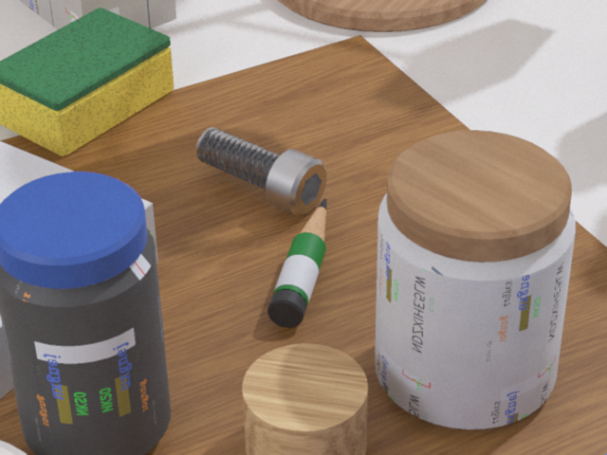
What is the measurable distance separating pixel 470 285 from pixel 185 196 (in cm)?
23.3

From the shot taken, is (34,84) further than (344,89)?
No

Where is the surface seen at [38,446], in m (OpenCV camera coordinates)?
(-0.109, 0.090, 0.595)

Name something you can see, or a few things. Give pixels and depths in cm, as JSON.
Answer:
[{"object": "cylinder", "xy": [305, 403], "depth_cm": 58.2}, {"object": "marker", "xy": [300, 272], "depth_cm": 67.5}]

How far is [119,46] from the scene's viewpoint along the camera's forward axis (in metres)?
0.804

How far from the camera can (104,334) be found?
55.0cm

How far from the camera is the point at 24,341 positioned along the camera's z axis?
0.556m

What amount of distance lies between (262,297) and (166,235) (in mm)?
69

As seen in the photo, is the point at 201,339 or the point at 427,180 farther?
the point at 201,339

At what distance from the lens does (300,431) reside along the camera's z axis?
1.870 feet

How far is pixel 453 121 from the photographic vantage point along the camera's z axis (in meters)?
0.805

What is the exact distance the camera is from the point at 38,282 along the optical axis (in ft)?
1.757

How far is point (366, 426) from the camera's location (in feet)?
1.965

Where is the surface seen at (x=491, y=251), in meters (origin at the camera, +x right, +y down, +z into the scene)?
(0.072, 0.009, 0.554)

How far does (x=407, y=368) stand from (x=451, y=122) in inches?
9.30

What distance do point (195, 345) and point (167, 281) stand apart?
49 millimetres

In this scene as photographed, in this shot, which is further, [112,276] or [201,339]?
[201,339]

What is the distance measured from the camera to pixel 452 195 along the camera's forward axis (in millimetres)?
569
